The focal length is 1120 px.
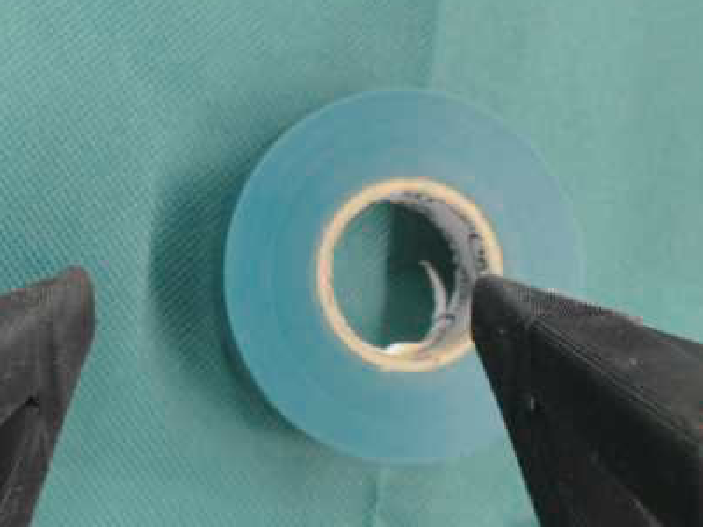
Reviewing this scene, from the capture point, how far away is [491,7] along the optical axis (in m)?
0.240

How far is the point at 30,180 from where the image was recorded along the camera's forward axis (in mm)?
211

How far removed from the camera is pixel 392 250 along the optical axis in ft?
0.755

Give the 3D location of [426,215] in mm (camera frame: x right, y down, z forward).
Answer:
(15, -10, 230)

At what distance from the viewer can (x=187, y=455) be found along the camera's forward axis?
217 mm

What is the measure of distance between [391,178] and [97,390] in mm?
69

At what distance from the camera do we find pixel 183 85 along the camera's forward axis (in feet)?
0.725

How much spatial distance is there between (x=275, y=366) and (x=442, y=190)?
4.7cm

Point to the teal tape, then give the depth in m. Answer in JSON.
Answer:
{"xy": [403, 274], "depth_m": 0.231}

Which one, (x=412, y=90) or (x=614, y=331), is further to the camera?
(x=412, y=90)

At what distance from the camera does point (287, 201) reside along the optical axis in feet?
0.683

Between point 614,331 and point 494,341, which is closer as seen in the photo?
point 614,331

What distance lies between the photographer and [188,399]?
0.218m

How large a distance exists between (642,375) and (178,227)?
4.82 inches

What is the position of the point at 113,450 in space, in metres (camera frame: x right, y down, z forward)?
(-0.046, 0.036, 0.214)

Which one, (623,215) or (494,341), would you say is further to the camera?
(623,215)

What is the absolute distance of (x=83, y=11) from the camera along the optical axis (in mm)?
216

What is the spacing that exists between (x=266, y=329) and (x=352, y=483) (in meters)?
0.042
